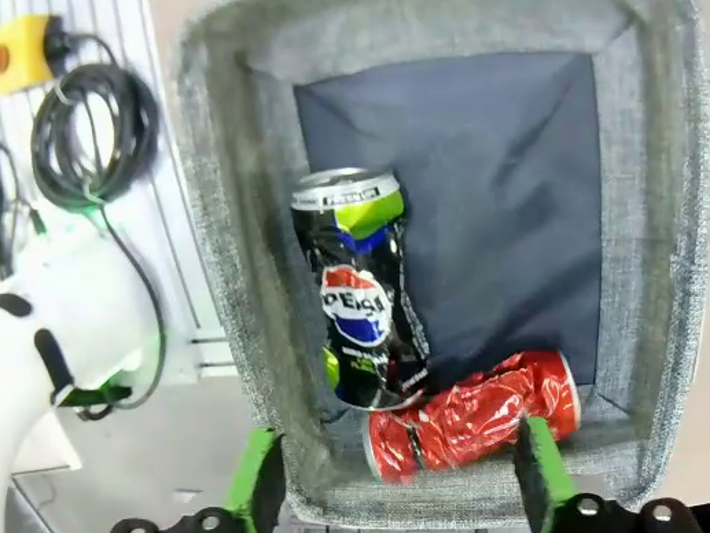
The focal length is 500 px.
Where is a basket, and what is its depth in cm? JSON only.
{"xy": [227, 176], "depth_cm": 22.3}
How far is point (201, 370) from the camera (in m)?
0.53
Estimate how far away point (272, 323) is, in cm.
27.3
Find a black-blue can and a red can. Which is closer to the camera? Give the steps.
Black-blue can: at (359, 293), depth ≈ 25.5 cm
Red can: at (474, 412), depth ≈ 28.5 cm
Depths: 25.5 < 28.5
Closer to the camera: black-blue can
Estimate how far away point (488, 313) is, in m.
0.30
